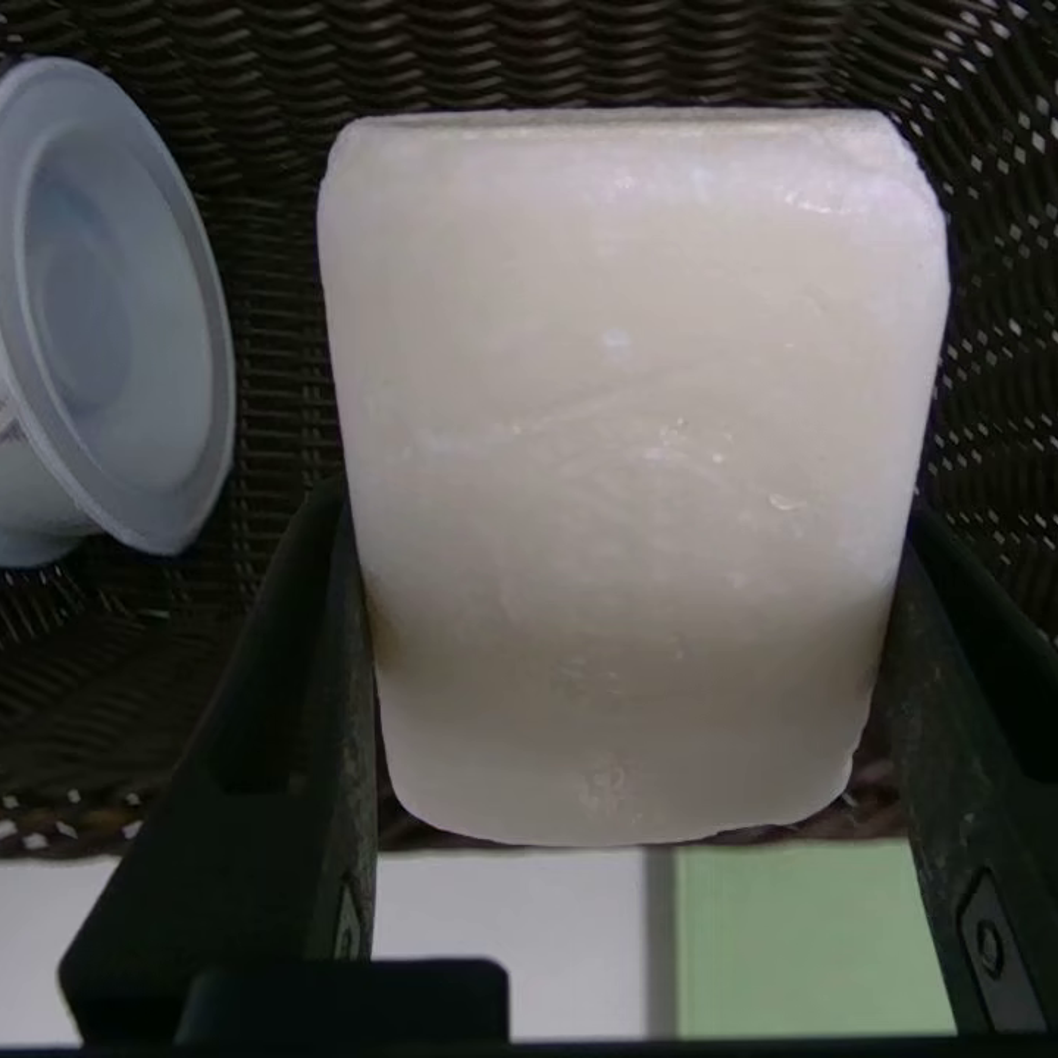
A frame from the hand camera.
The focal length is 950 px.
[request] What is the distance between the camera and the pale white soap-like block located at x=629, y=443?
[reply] About 0.103m
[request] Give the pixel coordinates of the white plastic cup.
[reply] x=5, y=318
